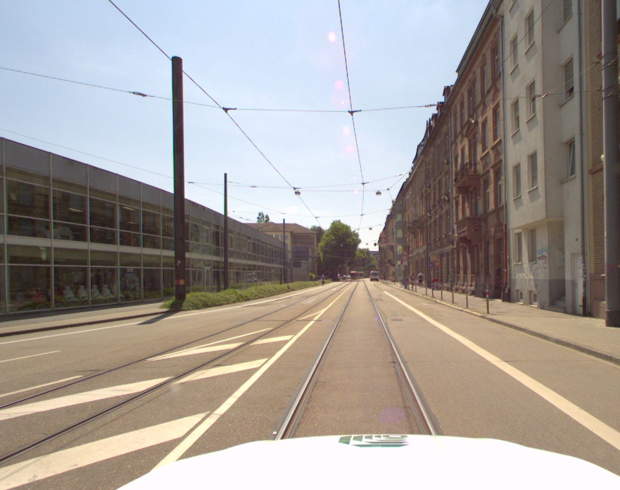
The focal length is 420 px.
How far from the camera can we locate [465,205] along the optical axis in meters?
29.3

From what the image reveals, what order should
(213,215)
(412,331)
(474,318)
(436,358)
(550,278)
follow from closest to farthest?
(436,358), (412,331), (474,318), (550,278), (213,215)

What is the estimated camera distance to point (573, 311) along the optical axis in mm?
13554

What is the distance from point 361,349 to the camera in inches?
336

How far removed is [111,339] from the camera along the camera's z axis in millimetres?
11611

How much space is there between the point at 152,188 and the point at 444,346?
2382 cm

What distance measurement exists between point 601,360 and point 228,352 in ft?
23.3

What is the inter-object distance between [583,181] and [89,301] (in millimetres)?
26620

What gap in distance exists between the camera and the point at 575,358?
7007 mm

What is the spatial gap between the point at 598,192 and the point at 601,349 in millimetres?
6975

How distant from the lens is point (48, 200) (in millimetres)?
25767

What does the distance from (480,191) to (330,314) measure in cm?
1388

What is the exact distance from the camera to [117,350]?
9.56 metres

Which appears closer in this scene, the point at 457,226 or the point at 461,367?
the point at 461,367

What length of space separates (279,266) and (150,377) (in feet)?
194

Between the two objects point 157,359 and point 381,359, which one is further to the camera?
point 157,359

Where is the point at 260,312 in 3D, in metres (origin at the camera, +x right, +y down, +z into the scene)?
(-2.02, 2.91, 18.66)

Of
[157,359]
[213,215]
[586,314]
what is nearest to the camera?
[157,359]

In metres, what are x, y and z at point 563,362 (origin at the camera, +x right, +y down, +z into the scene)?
(4.43, 2.01, 6.71)

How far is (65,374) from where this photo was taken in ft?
24.1

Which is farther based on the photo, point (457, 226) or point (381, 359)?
point (457, 226)

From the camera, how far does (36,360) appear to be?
892 centimetres

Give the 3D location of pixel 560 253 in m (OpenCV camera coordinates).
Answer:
(9.81, 0.32, 15.38)
